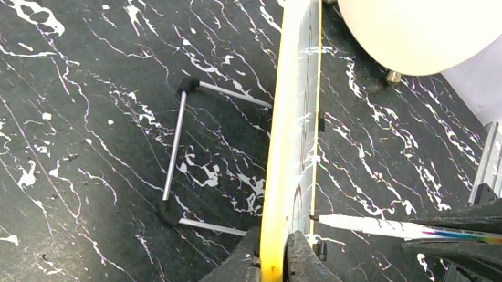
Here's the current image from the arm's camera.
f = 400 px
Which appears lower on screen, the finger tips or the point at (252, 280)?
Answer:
the point at (252, 280)
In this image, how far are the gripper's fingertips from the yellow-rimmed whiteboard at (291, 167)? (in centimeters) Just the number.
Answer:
3.4
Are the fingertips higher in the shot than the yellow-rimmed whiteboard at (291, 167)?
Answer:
no
